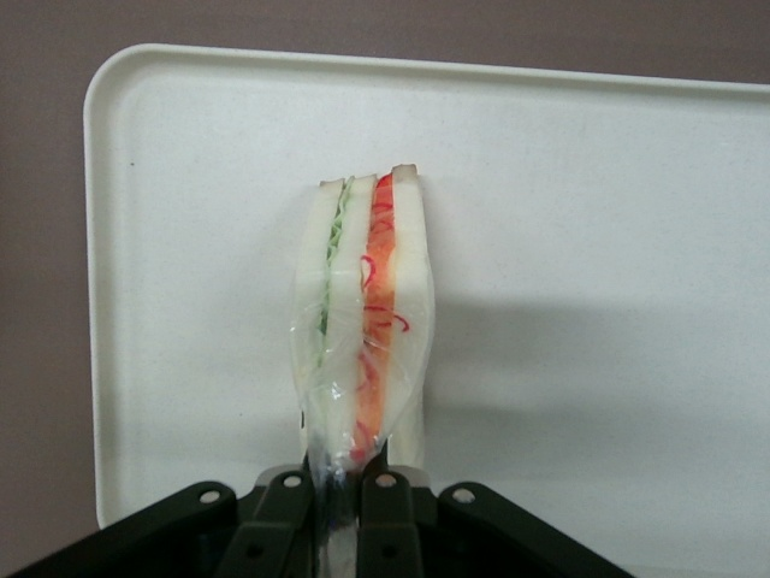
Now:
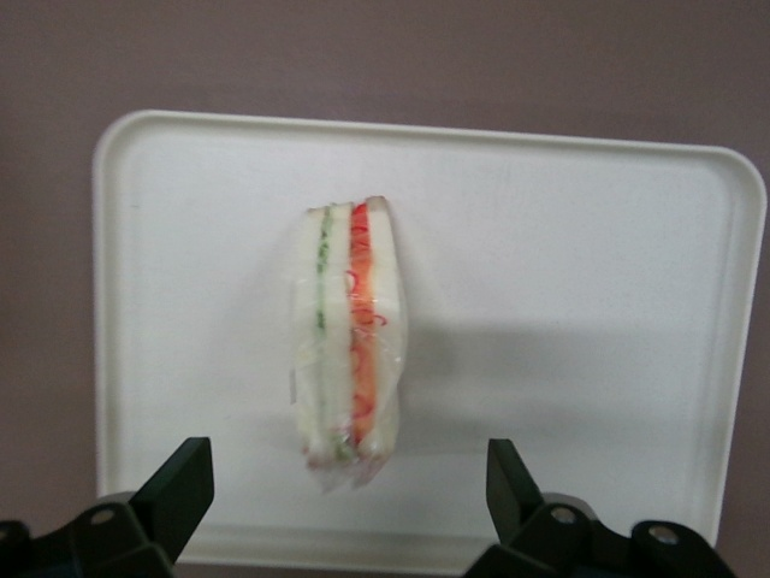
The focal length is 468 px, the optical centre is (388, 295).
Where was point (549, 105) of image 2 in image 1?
[638, 40]
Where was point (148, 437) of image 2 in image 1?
[152, 433]
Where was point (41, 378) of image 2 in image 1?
[29, 364]
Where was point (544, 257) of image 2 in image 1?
[621, 229]
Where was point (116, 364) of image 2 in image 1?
[113, 349]
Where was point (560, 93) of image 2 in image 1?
[653, 24]
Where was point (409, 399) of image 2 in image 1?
[454, 395]
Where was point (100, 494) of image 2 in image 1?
[99, 495]
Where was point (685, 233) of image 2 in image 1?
out of view
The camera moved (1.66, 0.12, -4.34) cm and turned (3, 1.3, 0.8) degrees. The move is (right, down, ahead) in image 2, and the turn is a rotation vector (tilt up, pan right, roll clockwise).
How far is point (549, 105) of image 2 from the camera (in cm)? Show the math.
In image 1: (638, 40)
Lens distortion: small
Without the rotation = (638, 40) rotated by (-3, -1.3, -0.8) degrees = (615, 70)
Disparity in x = 615 - 549 = 66 px
Pixels from centre = 615 - 388 = 227 px
Depth = (focal length * move right - pixels from centre * move ahead) / disparity = (468 * 1.66 - 227 * (-4.34)) / 66 = (776.88 - (-985.18)) / 66 = 1762.06 / 66 = 26.7 cm
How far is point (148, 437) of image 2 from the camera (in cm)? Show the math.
In image 1: (152, 433)
Lens distortion: small
Without the rotation = (152, 433) rotated by (-3, -1.3, -0.8) degrees = (136, 465)
Disparity in y = 465 - 437 = 28 px
Pixels from centre = 465 - 295 = 170 px
Depth = (focal length * move down - pixels from centre * move ahead) / disparity = (468 * 0.12 - 170 * (-4.34)) / 28 = (56.16 - (-737.8)) / 28 = 793.96 / 28 = 28.4 cm
